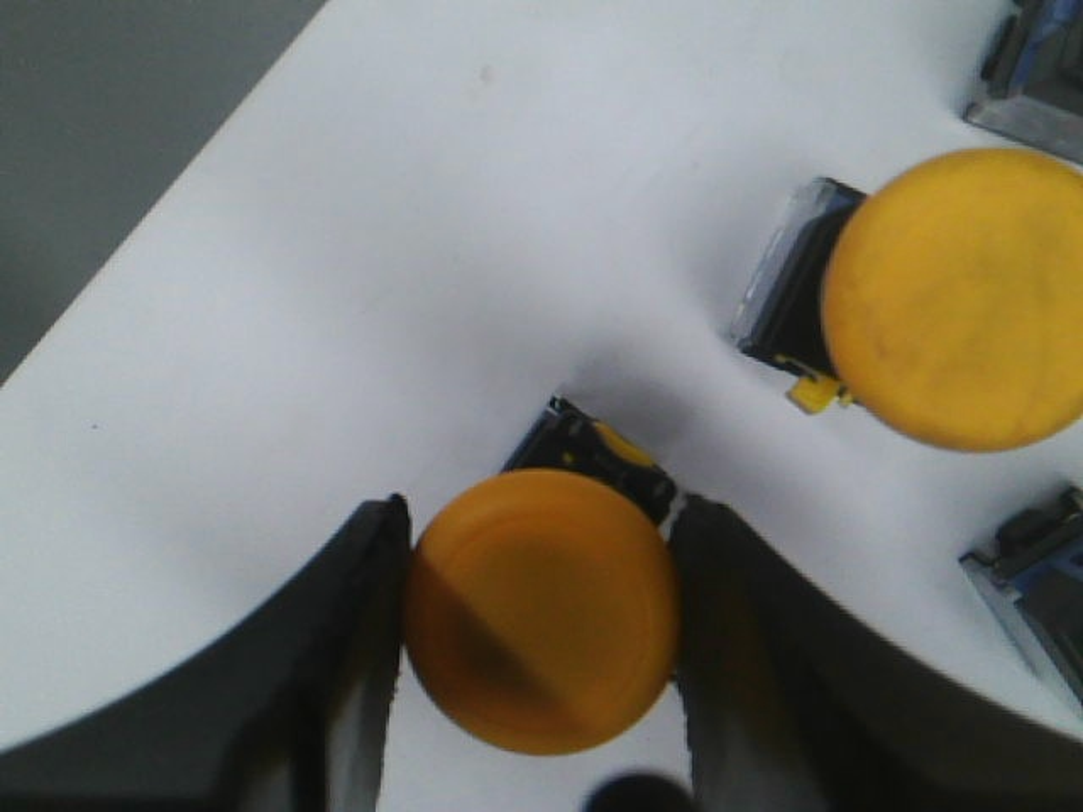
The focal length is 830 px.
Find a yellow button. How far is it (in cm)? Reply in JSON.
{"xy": [953, 286], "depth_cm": 10.3}
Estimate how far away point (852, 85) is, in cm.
17.5
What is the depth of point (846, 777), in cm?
7.0
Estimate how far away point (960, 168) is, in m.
0.103
